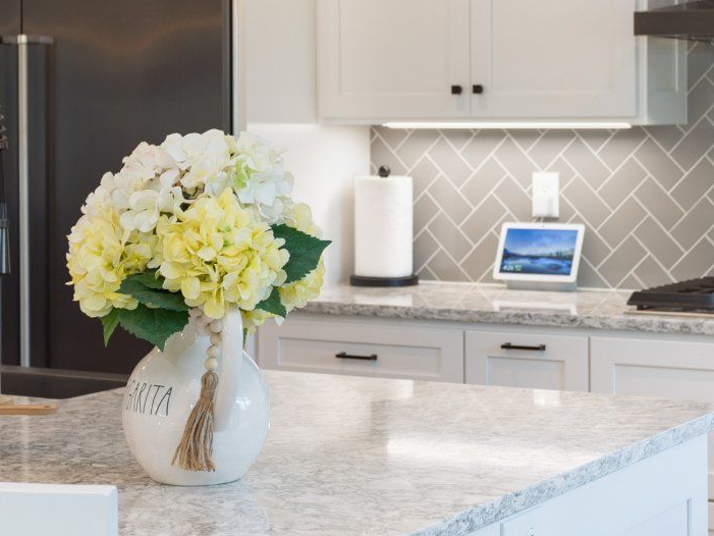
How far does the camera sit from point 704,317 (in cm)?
374

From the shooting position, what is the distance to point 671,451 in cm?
244

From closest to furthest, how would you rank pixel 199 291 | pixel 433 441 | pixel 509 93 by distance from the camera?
pixel 199 291
pixel 433 441
pixel 509 93

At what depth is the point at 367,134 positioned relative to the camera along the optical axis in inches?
186

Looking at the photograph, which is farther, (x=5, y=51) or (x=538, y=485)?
(x=5, y=51)

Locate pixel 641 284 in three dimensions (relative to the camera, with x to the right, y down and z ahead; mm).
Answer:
(733, 43, 4387)

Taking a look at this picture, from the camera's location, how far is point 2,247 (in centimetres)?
241

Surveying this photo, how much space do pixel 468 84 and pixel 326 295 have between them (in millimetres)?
637

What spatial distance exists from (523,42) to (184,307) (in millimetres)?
2335

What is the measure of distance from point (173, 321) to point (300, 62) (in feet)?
8.00

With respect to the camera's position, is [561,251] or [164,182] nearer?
[164,182]

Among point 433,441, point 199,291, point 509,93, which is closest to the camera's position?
point 199,291

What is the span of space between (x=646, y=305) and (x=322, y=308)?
81 centimetres

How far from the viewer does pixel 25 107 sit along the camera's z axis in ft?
14.3

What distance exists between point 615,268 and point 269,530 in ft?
8.95

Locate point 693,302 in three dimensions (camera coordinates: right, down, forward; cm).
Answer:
(75, 8, 381)

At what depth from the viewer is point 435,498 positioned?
1.96m

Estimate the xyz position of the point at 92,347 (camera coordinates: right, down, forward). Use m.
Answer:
(-0.66, 0.20, 4.30)

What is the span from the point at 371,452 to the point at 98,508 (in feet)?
2.44

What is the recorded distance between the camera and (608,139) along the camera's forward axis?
441cm

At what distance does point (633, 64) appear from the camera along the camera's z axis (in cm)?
403

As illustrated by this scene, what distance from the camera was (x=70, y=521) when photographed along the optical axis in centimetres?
152
